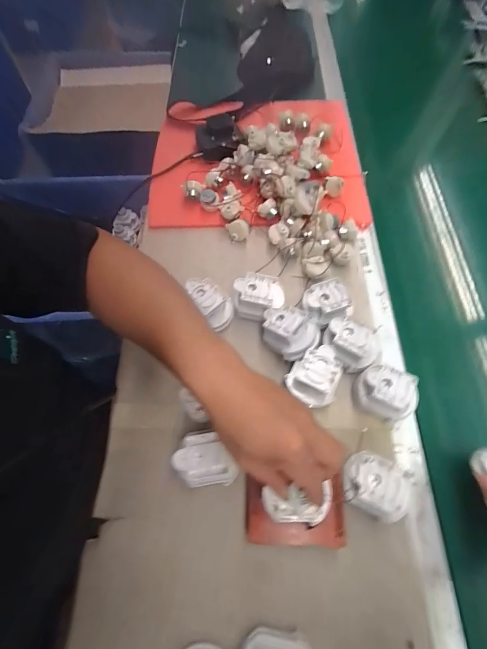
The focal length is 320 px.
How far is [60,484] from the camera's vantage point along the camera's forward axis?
0.368 m

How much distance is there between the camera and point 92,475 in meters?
0.381

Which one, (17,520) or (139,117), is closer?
(17,520)

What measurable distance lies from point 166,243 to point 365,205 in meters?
0.364

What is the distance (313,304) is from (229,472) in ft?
0.749

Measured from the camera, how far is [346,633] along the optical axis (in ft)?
1.029

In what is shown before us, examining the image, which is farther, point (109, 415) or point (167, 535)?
point (109, 415)

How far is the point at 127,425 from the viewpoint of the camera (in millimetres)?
399

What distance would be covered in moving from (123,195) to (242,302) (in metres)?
0.620

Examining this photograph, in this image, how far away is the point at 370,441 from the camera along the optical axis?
15.17 inches

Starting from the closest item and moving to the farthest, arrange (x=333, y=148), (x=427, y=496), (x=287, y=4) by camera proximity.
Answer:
(x=427, y=496)
(x=333, y=148)
(x=287, y=4)

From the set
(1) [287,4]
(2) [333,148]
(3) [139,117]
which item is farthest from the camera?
(3) [139,117]

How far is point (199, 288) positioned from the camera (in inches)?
16.81

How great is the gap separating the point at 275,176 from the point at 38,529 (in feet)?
1.794

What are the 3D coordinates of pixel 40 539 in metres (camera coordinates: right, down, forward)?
(-0.213, 0.226, 0.331)

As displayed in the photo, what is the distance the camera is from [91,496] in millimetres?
369

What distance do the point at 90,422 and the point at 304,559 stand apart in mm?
299

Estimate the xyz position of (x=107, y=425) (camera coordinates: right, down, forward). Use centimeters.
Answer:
(-17.4, 13.0, 40.4)

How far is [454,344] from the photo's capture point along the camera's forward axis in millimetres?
883

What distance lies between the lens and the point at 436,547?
1.133 feet

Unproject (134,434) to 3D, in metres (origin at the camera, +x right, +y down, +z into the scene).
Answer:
(-0.138, 0.139, 0.398)

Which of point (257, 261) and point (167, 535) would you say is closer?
point (167, 535)

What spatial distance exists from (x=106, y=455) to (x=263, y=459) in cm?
23.1
